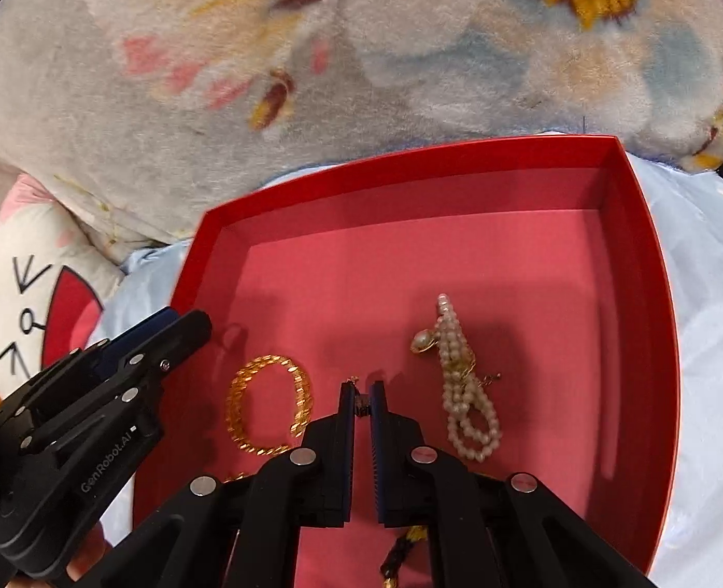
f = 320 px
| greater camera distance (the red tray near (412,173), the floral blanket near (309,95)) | The floral blanket. |
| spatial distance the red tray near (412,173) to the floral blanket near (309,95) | 92 mm. |
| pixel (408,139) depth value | 199 mm. |
